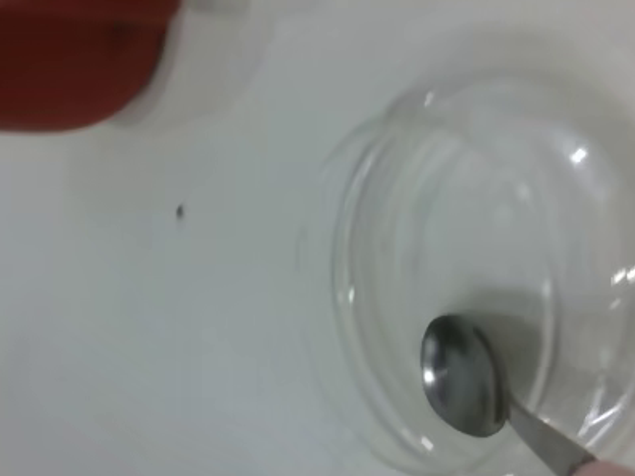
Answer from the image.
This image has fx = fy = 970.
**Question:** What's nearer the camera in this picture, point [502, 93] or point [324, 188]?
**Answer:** Point [502, 93].

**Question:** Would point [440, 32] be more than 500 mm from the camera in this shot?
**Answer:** No.

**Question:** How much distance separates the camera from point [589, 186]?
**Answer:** It's roughly 195 mm from the lens.

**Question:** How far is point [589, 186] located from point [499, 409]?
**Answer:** I get 50 mm.

